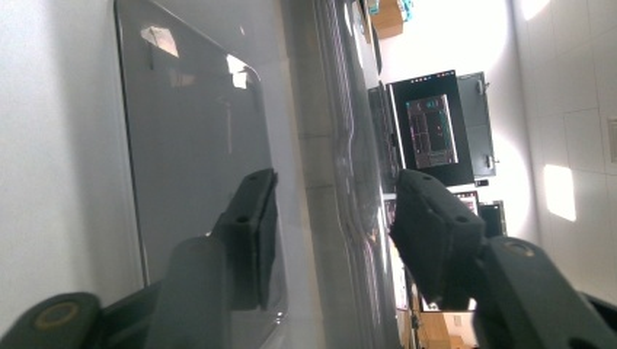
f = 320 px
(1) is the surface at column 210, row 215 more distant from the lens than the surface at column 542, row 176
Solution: no
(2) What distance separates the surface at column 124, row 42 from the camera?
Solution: 14.5 cm
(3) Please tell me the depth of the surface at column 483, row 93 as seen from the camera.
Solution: 369.9 cm
